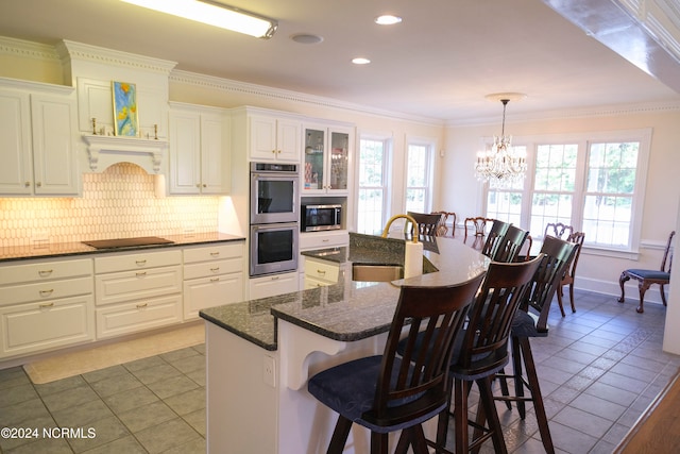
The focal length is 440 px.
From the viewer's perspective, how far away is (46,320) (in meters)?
3.45

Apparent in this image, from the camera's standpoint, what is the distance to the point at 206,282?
4375 mm

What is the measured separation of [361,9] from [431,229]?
251 centimetres

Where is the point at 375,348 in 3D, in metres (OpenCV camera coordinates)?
(0.16, 0.56, 2.01)

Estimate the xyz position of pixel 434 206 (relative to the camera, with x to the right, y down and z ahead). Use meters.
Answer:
(1.62, -0.35, 7.55)

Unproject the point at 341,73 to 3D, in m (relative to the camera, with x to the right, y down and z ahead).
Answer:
(0.02, -1.51, 4.31)

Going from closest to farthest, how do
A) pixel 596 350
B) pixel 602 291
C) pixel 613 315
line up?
pixel 596 350, pixel 613 315, pixel 602 291

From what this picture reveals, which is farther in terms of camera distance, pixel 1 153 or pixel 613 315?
pixel 613 315

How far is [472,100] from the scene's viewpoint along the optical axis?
5.48 meters

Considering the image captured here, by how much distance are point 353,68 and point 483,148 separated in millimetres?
3743

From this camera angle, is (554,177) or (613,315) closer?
(613,315)

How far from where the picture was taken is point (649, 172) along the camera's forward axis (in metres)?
5.53

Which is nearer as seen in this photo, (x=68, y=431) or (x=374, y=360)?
(x=374, y=360)

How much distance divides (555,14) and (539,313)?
177cm

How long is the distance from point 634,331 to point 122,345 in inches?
199

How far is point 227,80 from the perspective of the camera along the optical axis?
4.70 metres

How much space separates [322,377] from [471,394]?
1.96 meters

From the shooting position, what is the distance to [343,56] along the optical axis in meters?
3.69

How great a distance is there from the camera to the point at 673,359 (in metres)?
3.86

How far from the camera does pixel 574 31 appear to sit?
289cm

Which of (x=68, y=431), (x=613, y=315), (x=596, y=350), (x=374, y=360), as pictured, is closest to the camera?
(x=374, y=360)

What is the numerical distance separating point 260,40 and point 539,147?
15.8 feet

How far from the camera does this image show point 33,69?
141 inches
